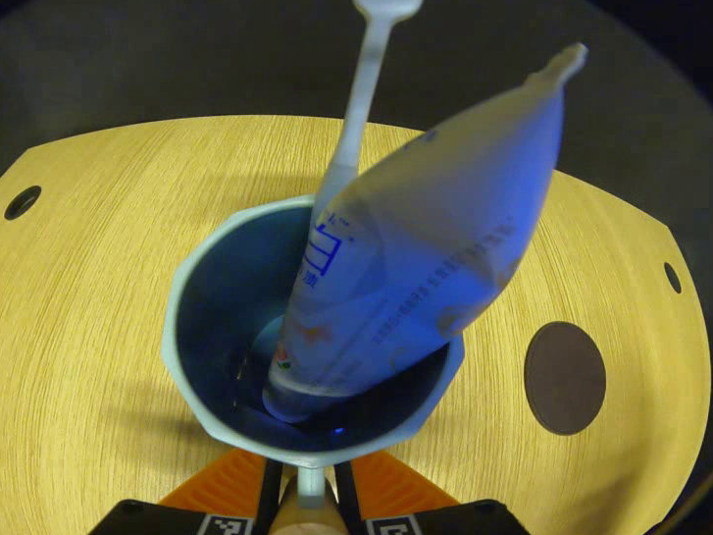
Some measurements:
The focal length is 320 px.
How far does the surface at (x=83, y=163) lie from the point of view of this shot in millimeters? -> 306
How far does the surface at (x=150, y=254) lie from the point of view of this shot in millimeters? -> 257
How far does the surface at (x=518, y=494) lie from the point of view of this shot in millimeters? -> 184
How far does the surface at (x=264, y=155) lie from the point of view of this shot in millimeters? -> 332
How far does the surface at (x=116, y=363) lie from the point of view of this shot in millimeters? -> 193
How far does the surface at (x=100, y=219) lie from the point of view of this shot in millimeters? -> 270
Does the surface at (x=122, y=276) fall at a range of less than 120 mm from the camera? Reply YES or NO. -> NO
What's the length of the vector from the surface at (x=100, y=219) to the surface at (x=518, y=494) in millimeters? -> 546
